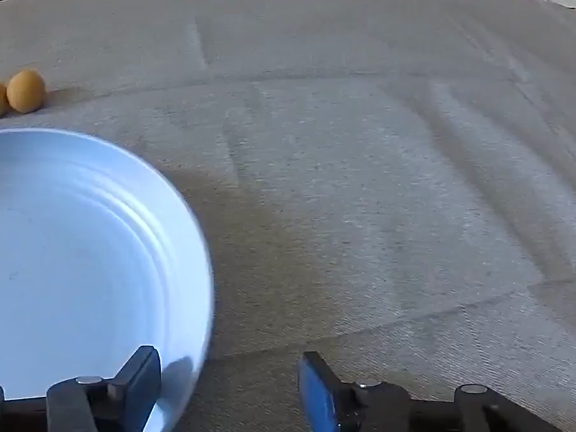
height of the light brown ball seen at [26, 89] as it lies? 1.8 centimetres
